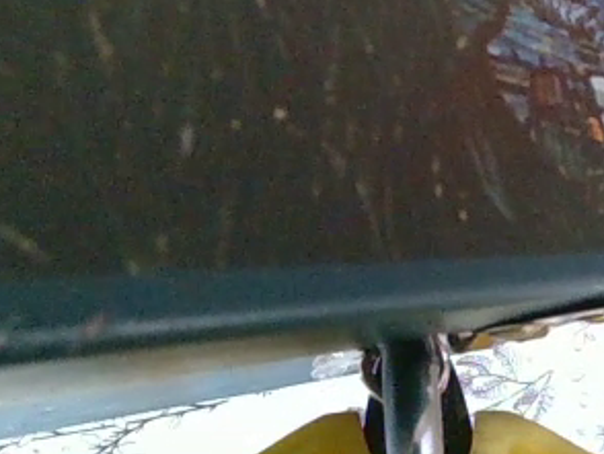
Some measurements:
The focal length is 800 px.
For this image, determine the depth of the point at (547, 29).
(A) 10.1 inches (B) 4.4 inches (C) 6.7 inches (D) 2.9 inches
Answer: (D) 2.9 inches
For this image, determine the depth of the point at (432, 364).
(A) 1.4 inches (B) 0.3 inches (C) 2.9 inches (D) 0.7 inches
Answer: (C) 2.9 inches
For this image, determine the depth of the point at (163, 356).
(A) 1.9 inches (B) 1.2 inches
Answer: (A) 1.9 inches
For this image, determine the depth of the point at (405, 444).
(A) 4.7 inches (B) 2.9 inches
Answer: (B) 2.9 inches
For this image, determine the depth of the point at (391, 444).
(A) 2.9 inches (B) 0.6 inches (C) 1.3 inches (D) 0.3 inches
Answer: (A) 2.9 inches
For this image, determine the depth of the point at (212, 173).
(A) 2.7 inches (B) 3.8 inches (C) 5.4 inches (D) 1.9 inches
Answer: (D) 1.9 inches
